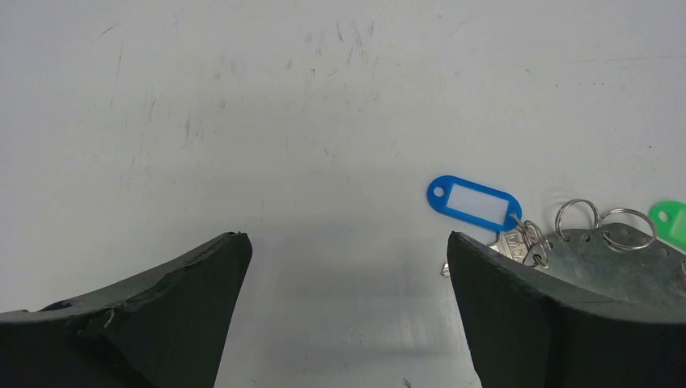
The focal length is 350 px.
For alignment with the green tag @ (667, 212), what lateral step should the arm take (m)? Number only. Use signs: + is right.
0.155
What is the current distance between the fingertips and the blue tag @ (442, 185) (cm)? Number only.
5.7
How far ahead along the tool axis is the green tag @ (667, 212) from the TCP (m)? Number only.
0.021
